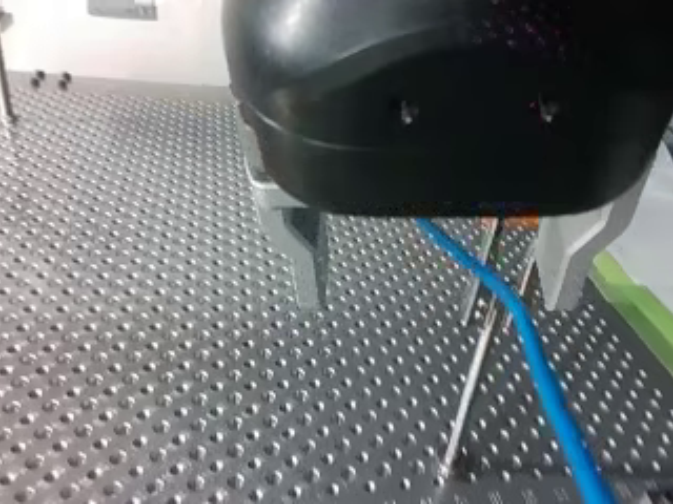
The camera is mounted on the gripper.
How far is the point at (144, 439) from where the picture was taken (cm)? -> 35.8 centimetres.
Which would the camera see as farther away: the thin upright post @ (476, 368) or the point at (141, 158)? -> The point at (141, 158).
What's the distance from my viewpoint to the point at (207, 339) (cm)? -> 43.4 centimetres.
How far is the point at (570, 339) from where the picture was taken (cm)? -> 47.9 centimetres.
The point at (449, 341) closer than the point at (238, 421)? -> No.
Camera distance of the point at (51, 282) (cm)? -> 47.0 centimetres.
